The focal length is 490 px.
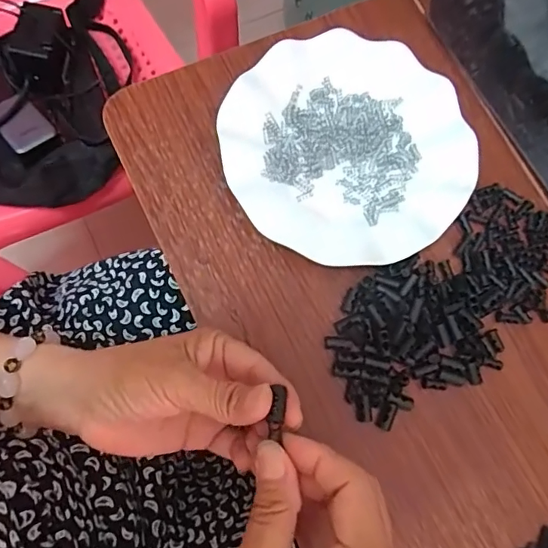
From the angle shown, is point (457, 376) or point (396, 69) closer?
point (457, 376)

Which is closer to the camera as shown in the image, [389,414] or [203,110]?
[389,414]

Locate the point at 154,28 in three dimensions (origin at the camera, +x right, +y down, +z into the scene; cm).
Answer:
(-16.4, -33.8, 66.9)

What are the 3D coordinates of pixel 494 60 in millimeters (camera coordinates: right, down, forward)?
(171, -165, 376)

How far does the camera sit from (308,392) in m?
0.339

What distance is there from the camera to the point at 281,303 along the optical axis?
1.178 ft

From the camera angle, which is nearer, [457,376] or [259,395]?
[259,395]

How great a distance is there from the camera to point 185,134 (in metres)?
0.384

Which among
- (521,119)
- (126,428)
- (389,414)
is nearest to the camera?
(126,428)

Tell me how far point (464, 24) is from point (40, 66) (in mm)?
522

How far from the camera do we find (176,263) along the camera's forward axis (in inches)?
13.99

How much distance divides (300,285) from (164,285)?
0.450 feet

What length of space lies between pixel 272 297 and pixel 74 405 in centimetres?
15.4

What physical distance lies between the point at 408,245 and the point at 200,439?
0.193m

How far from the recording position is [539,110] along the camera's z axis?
1.173 ft

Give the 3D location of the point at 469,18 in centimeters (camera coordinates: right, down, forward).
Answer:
(15.2, -19.8, 37.7)

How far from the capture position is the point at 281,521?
21.6 centimetres

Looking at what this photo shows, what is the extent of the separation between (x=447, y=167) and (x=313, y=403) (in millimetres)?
203

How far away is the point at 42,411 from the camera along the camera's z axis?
0.273 meters

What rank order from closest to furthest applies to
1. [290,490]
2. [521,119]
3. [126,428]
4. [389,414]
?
[290,490] < [126,428] < [389,414] < [521,119]

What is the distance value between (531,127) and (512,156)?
0.030 metres

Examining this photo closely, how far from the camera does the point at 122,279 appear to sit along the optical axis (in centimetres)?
45.0

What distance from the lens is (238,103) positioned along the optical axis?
362 millimetres
